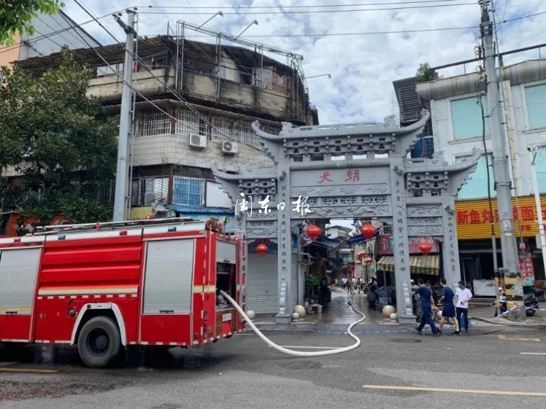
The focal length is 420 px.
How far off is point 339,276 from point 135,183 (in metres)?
53.6

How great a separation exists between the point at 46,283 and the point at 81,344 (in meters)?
1.61

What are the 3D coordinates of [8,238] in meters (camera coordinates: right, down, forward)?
(-6.09, 0.78, 9.76)

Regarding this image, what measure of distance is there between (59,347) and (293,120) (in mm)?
16749

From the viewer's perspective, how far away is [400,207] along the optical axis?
50.8ft

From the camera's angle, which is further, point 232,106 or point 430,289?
point 232,106

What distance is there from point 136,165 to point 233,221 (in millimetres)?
5519

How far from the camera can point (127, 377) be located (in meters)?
7.51

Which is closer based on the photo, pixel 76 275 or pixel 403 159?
pixel 76 275

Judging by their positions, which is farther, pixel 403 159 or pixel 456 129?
pixel 456 129

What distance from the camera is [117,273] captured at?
27.9 feet

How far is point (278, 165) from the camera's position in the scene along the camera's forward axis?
16609 millimetres

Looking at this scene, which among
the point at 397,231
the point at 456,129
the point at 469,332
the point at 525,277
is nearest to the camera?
the point at 469,332

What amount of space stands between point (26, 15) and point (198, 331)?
666 cm

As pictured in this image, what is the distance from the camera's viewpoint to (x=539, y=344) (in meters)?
10.3

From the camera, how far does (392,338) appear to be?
37.7 feet

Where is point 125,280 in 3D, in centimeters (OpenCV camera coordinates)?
(-293, 152, 844)

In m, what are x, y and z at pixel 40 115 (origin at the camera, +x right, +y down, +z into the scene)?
(-9.40, -3.60, 17.12)

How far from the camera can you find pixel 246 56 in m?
24.1

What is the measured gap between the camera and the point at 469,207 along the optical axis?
2253 cm

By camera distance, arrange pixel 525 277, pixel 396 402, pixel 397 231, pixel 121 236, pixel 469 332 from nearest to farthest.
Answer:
pixel 396 402 → pixel 121 236 → pixel 469 332 → pixel 397 231 → pixel 525 277

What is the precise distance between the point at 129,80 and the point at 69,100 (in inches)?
175

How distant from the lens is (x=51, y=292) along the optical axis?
8.94 m
